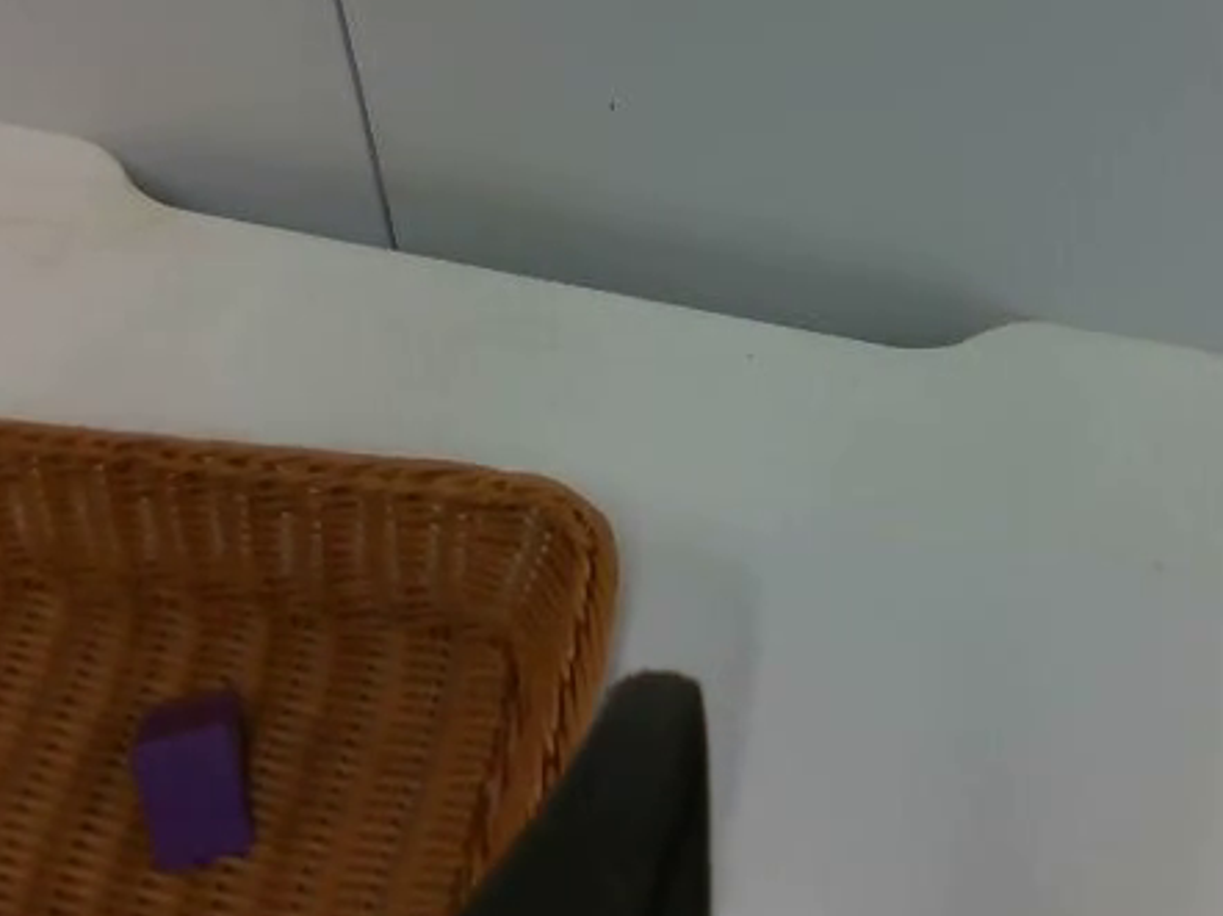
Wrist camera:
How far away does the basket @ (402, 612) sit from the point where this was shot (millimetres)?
611 mm.

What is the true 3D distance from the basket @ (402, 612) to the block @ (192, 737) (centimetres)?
9.0 cm.

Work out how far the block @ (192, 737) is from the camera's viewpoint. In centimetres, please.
54.3 cm.

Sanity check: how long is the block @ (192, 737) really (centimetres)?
5.3 cm.

